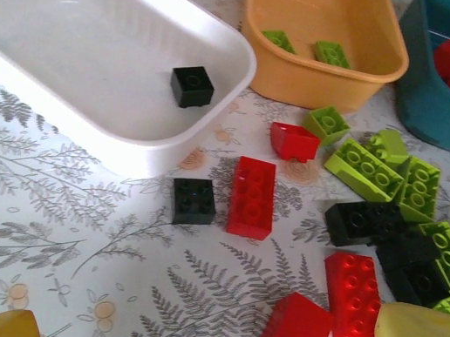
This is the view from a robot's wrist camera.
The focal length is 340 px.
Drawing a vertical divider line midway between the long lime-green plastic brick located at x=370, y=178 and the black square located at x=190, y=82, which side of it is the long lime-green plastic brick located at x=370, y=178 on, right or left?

Right

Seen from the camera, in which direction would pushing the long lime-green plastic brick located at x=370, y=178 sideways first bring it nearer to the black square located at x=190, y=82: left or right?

Left

